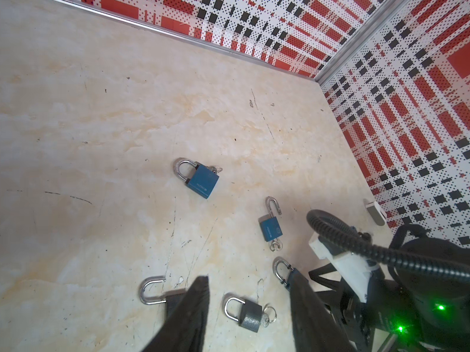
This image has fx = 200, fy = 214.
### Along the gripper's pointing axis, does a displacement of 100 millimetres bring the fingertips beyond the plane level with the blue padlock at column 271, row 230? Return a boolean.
False

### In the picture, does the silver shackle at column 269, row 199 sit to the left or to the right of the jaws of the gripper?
Right

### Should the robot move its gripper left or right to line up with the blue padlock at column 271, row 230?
Right

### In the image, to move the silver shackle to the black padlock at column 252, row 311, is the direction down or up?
Down

